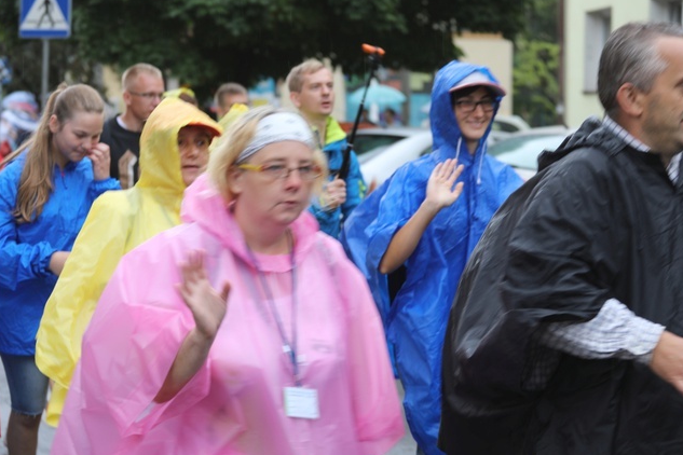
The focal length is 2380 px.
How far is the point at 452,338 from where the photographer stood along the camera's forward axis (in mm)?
5856

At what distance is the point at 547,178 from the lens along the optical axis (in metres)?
5.48

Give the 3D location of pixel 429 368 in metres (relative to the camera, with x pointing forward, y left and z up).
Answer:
(8.61, -0.32, -0.51)

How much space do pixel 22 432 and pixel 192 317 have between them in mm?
5088

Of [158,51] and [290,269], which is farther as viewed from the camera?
[158,51]

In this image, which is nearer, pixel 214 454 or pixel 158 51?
pixel 214 454

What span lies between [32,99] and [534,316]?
150 feet

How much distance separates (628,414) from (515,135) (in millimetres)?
16711

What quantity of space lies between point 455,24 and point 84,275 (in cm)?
2925

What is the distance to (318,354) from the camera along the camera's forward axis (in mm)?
5882

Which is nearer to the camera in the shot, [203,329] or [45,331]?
[203,329]

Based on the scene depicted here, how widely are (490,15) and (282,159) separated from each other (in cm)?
3009

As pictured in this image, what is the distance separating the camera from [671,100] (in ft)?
17.9

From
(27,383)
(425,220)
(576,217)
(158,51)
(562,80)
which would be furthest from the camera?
(562,80)

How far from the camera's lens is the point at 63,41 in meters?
44.9

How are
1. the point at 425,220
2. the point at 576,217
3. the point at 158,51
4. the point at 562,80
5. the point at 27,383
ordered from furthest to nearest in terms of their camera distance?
the point at 562,80, the point at 158,51, the point at 27,383, the point at 425,220, the point at 576,217

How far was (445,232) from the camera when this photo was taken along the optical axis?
8.86 m

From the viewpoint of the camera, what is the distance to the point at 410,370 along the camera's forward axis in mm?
8723

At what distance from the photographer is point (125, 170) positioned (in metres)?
12.7

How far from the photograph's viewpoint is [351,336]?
20.3 ft

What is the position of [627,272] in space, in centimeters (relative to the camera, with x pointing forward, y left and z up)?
(532, -64, -10)

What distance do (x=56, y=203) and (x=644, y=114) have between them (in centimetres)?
509

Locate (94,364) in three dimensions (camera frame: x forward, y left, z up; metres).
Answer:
(5.88, 0.61, -0.34)
